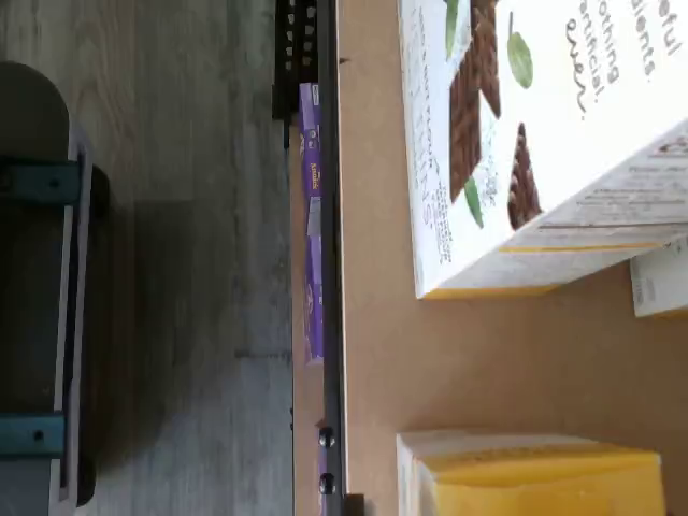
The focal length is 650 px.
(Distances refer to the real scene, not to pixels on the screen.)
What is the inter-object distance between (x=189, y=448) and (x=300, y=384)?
0.188 m

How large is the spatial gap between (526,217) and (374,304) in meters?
0.121

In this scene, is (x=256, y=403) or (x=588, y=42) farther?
(x=256, y=403)

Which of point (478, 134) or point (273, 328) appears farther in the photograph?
point (273, 328)

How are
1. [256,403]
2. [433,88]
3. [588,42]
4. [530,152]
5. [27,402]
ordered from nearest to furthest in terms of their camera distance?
[588,42]
[530,152]
[433,88]
[27,402]
[256,403]

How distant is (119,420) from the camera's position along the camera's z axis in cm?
91.9

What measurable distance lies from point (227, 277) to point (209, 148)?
0.208 m

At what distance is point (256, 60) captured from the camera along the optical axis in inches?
41.58

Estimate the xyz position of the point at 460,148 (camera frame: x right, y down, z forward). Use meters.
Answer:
(0.031, -0.035, 0.189)

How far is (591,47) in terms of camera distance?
113 millimetres

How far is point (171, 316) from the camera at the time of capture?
3.137 feet

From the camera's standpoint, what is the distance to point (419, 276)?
0.254 m

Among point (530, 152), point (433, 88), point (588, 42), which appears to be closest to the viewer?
point (588, 42)

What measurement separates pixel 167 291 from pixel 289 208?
0.224m

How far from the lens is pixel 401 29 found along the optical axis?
27.8 cm

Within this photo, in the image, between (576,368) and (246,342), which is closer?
(576,368)

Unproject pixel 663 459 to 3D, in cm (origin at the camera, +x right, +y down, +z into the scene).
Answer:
(12.4, 7.5, 26.0)

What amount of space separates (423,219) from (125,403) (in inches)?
31.24

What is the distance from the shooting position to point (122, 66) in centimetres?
102.7

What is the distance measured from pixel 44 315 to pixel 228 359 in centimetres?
36.0

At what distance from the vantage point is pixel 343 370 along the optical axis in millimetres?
257

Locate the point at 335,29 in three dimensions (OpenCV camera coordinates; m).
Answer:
(-0.008, -0.105, 0.284)

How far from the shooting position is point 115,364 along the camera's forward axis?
0.933 metres
